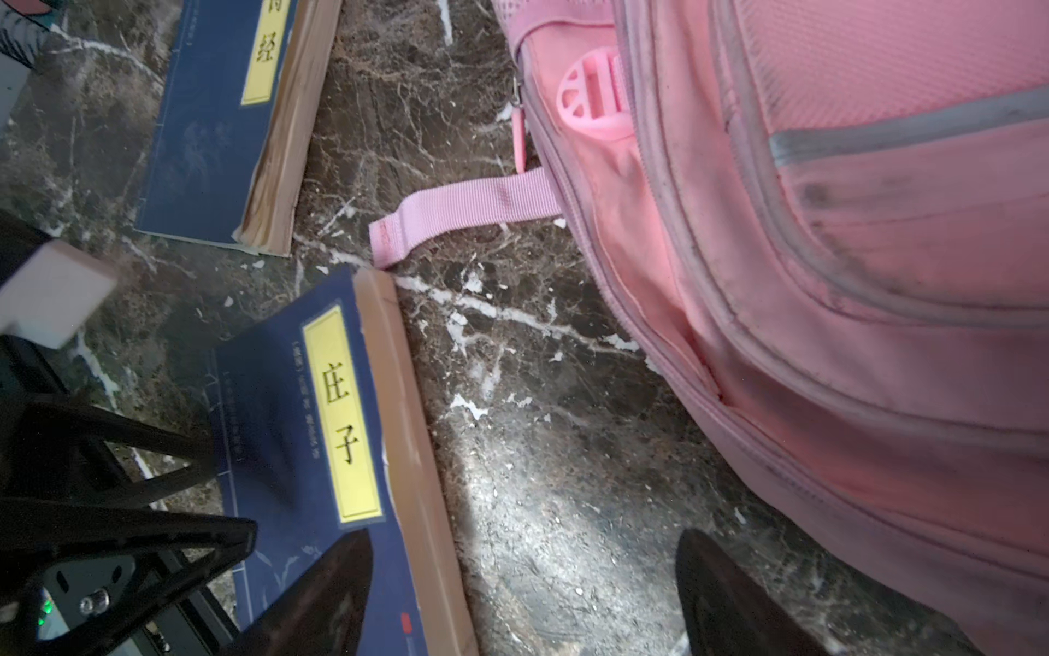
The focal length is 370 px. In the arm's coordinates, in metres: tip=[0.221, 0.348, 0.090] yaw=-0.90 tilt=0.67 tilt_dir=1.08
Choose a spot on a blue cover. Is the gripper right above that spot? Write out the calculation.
Blue cover: pixel (275, 484)
Going straight down, the gripper lands at: (567, 483)
Gap right in the image ≈ -0.148 m
Gap up in the image ≈ -0.005 m
Image right, in the arm's axes = (cos(yaw), sin(yaw)) = (cos(-0.90), sin(-0.90)) = (0.622, -0.783)
Image up, in the arm's axes = (-sin(yaw), cos(yaw)) = (0.783, 0.622)
Move = gap right * image right + gap up * image up = -0.148 * (0.622, -0.783) + (-0.005) * (0.783, 0.622) = (-0.096, 0.113) m
New position = tip + move = (0.221, 0.348) + (-0.096, 0.113) = (0.125, 0.461) m
Distance to move = sqrt((-0.096)^2 + 0.113^2) = 0.148 m
Lined up (within 0.02 m)? 0.148 >= 0.02, so no
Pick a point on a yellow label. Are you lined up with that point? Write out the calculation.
Yellow label: pixel (325, 340)
Going straight down, the gripper lands at: (567, 483)
Gap right in the image ≈ -0.112 m
Gap up in the image ≈ 0.062 m
Image right, in the arm's axes = (cos(yaw), sin(yaw)) = (cos(-0.90), sin(-0.90)) = (0.622, -0.783)
Image up, in the arm's axes = (-sin(yaw), cos(yaw)) = (0.783, 0.622)
Move = gap right * image right + gap up * image up = -0.112 * (0.622, -0.783) + 0.062 * (0.783, 0.622) = (-0.021, 0.126) m
New position = tip + move = (0.221, 0.348) + (-0.021, 0.126) = (0.200, 0.474) m
Distance to move = sqrt((-0.021)^2 + 0.126^2) = 0.128 m
Lined up (within 0.02 m)? 0.128 >= 0.02, so no
